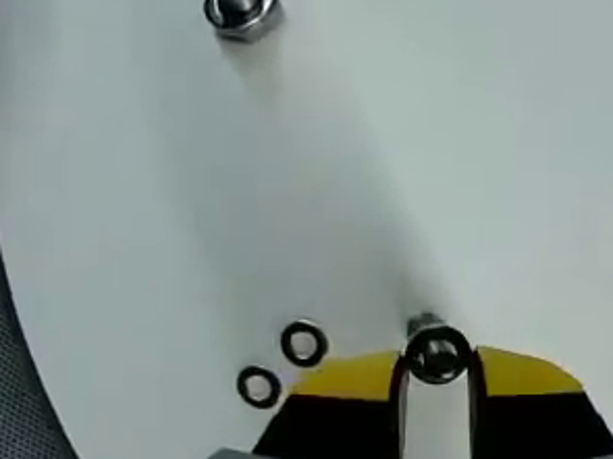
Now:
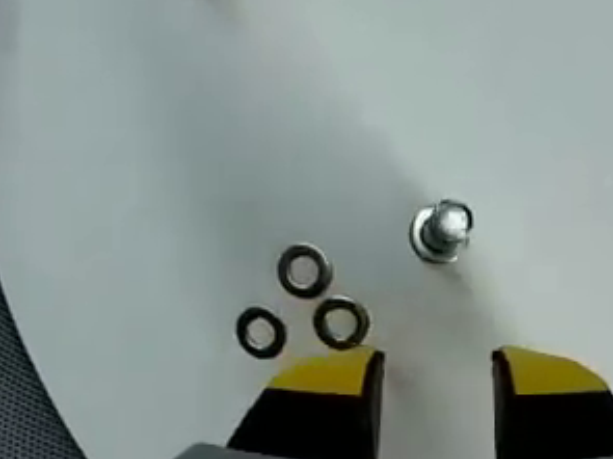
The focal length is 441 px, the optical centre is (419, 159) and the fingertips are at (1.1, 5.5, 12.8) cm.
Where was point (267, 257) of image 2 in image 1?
[271, 322]
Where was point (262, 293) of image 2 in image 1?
[262, 358]
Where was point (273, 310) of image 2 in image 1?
[271, 372]
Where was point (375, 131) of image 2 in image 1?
[395, 213]
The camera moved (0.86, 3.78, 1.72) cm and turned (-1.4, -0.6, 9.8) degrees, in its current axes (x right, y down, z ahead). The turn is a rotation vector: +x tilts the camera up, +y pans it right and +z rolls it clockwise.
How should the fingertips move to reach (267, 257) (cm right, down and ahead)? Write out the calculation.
Same point in image 1: (271, 322)
Lens distortion: too large to triangulate
Depth: about 14.8 cm
Right of the camera: about -5.4 cm
Down from the camera: about 3.5 cm
Offset = (right, down, depth) - fingertips = (-5.4, 3.5, 14.8) - (1.1, 5.5, 12.8) = (-6.5, -2.0, 2.0) cm
Would the fingertips close on that exact spot? no
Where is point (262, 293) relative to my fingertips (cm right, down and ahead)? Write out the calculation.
Same point in image 1: (262, 358)
Lens distortion: too large to triangulate
Depth: about 14.5 cm
Right of the camera: about -5.6 cm
Down from the camera: about 4.8 cm
Offset = (right, down, depth) - fingertips = (-5.6, 4.8, 14.5) - (1.1, 5.5, 12.8) = (-6.7, -0.7, 1.7) cm
Would the fingertips close on that exact spot? no
